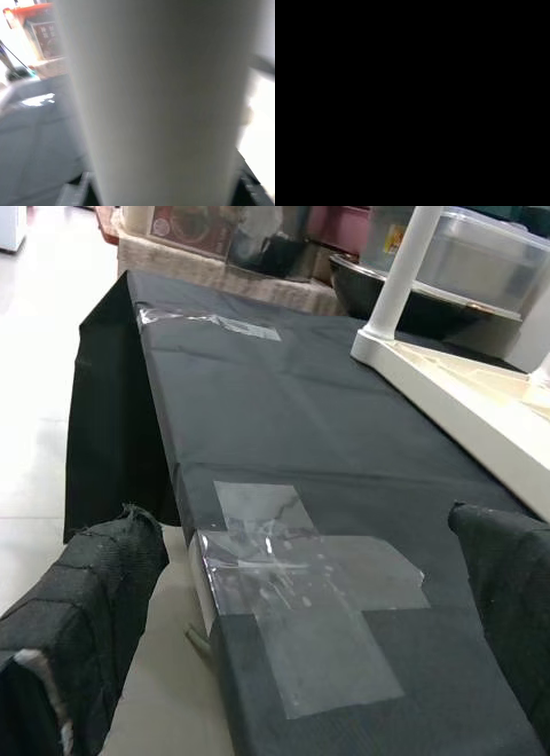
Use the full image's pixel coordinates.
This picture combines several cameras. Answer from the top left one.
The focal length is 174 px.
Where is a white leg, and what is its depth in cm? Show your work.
Location: (159, 103)
Opposite edges: (78, 103), (242, 103)
Span in the image = 242 - 78 = 164 px
Physical span ~ 4.6 cm
Depth = focal length * physical span / span in the image = 174 * 4.6 / 164 = 4.9 cm
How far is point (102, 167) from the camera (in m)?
0.060
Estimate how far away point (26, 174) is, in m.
0.279
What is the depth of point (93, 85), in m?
0.048
